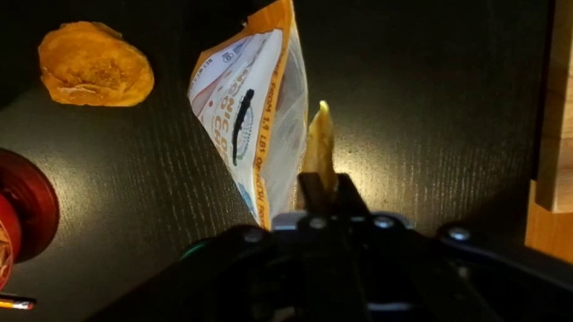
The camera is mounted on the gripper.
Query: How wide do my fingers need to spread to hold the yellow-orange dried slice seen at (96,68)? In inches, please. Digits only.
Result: 3.8
